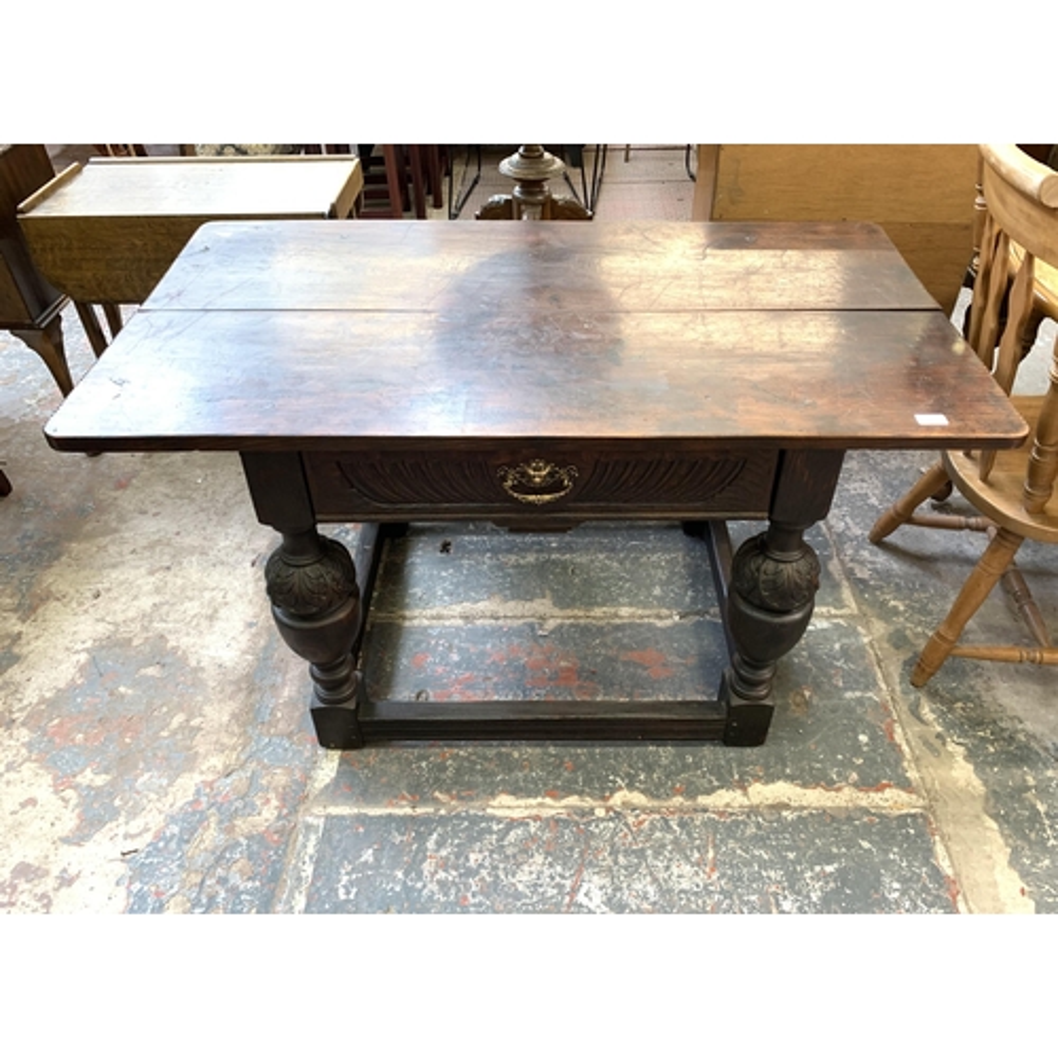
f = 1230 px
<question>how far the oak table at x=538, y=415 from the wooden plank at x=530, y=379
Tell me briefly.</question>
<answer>0.08 m</answer>
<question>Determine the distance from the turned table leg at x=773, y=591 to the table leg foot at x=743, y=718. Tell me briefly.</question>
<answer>Roughly 0.29 m.</answer>
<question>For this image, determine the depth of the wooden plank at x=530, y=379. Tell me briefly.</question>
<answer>1.61 m, roughly.</answer>
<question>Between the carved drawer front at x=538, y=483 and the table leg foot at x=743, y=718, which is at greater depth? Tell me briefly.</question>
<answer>The table leg foot is the farther one.</answer>
